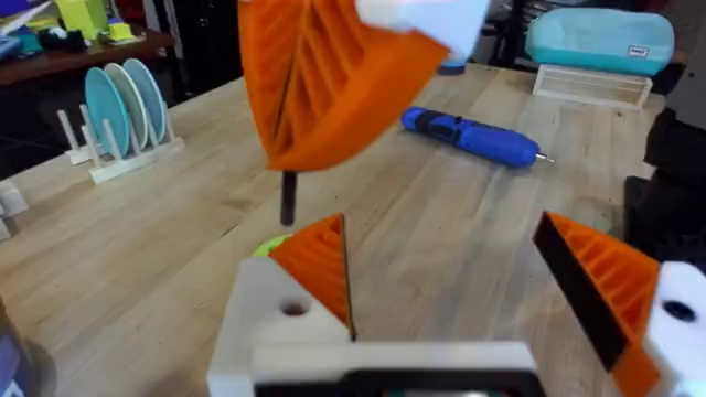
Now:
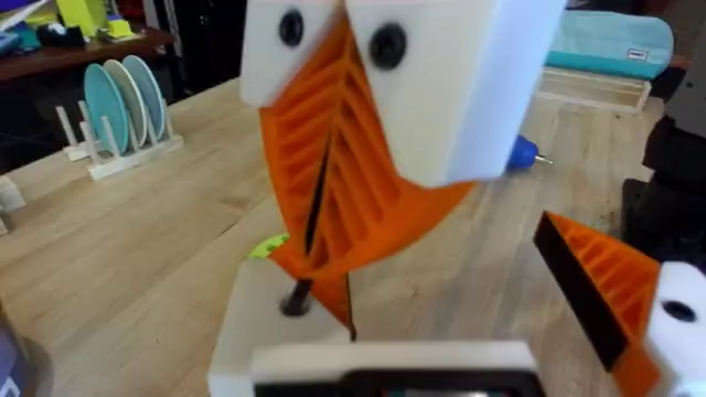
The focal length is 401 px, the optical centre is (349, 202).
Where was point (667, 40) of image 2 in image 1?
[668, 36]
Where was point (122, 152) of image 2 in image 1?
[124, 155]
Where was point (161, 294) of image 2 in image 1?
[163, 297]
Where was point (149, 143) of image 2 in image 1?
[150, 146]
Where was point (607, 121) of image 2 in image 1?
[608, 119]
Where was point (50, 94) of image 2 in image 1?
[51, 97]
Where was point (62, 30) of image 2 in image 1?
[63, 34]
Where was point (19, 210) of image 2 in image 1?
[22, 213]
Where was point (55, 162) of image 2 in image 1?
[57, 166]
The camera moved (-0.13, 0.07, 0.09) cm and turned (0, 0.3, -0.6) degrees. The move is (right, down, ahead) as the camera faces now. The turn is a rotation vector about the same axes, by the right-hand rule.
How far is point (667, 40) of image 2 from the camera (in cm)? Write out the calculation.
Match in image 1: (668, 36)
Lens distortion: small
Corrected for the turn = (668, 36) rotated by (0, -0.3, 0.6) degrees = (666, 40)
Shift in x = 666 - 667 = -1 px, too small to triangulate
Estimated depth ~ 67.8 cm
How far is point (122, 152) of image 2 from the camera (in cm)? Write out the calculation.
Match in image 1: (124, 155)
Lens distortion: small
Corrected for the turn = (124, 155) rotated by (0, -0.3, 0.6) degrees = (122, 152)
Shift in x = 122 - 122 = 0 px, too small to triangulate
Estimated depth ~ 52.1 cm
